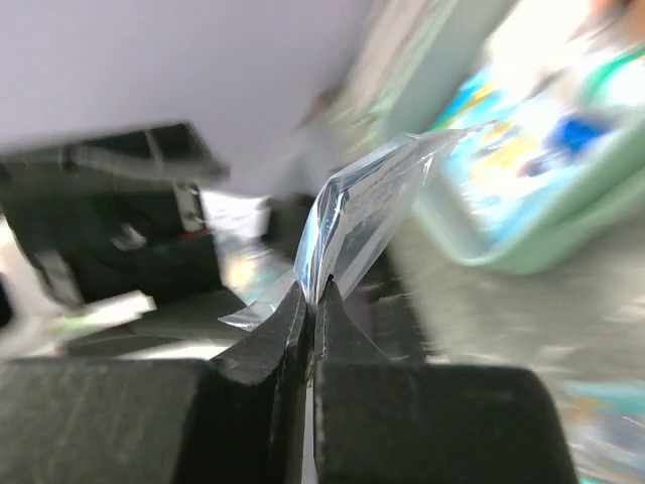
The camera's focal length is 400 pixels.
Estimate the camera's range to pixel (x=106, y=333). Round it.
approximately 9 in
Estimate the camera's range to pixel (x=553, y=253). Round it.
approximately 12 in
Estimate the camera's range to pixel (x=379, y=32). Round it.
approximately 23 in
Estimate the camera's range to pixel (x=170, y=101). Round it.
approximately 25 in
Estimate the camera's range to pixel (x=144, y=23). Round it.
approximately 21 in
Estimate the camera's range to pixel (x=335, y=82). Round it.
approximately 27 in
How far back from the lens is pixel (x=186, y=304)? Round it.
approximately 10 in
